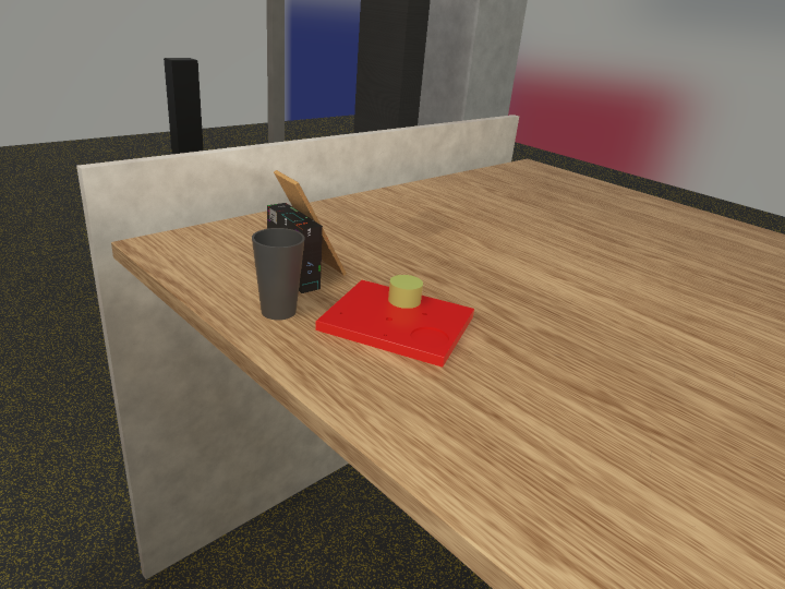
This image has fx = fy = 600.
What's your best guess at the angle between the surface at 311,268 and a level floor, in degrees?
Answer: 90
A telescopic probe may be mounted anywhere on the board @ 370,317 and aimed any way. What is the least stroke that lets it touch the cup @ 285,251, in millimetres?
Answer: 41
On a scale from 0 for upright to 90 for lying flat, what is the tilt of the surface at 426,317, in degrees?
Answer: 89
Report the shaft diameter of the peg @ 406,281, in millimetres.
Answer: 45
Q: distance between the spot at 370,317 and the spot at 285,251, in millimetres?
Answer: 139
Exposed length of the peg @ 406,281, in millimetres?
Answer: 28
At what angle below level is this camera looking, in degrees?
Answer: 27
